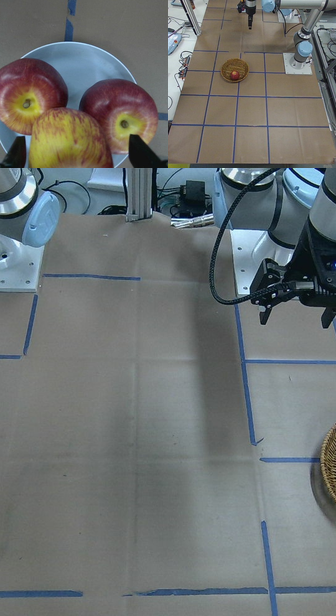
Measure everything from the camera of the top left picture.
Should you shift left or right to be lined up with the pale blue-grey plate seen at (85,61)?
right

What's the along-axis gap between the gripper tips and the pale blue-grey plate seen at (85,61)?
around 65 millimetres

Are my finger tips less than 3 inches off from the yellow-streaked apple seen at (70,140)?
yes

